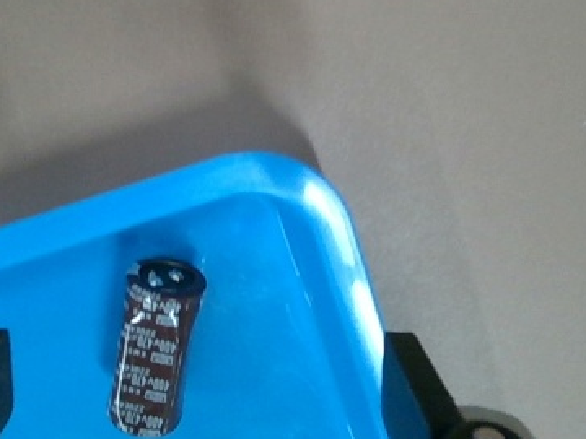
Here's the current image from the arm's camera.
How much distance separates the camera from the capacitor (inches)? Tell me briefly.
Roughly 8.8 inches from the viewpoint.
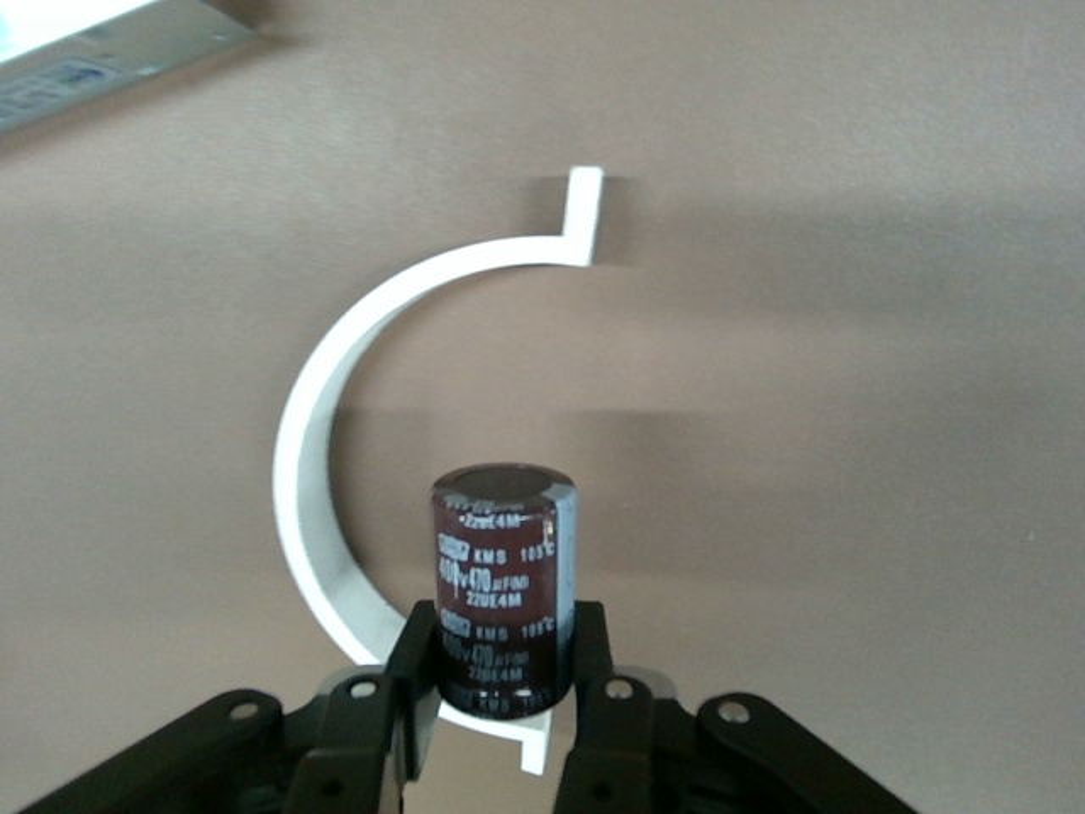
How much distance separates the camera from the curved white plastic clip (inches)? Tell me briefly.
Roughly 8.1 inches from the viewpoint.
